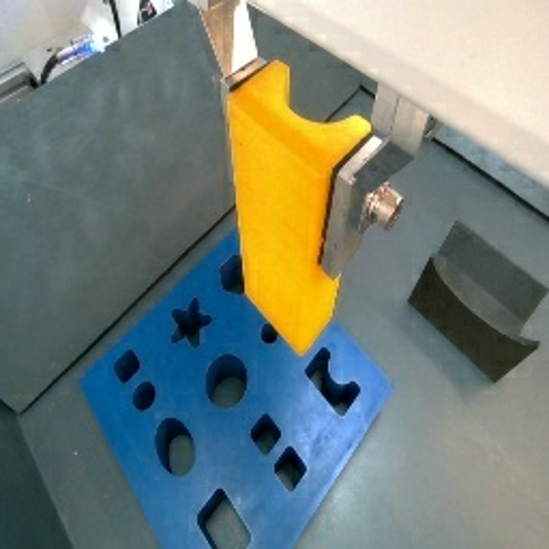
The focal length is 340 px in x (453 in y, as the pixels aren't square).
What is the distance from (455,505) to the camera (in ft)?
1.103

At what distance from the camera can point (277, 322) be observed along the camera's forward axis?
0.190 metres

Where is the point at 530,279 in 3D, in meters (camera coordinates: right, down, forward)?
(0.323, 0.003, 0.409)

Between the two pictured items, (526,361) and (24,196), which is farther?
(526,361)

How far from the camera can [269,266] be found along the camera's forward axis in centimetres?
16.8

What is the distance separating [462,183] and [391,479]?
36.5 cm

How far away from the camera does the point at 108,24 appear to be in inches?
25.79

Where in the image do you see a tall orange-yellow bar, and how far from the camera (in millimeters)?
(279, 194), 135 millimeters

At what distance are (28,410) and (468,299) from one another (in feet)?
1.780

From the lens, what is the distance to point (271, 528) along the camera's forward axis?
286mm

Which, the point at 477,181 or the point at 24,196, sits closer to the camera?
the point at 24,196

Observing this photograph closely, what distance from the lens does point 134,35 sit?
404mm

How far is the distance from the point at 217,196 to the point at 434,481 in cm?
37.2

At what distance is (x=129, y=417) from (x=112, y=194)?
203mm

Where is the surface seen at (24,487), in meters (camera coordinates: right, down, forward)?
(-0.235, 0.153, 0.322)

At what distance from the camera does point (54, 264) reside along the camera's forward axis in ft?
1.242

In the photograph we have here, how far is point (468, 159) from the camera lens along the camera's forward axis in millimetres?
535

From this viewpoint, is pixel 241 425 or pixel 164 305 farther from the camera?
pixel 164 305
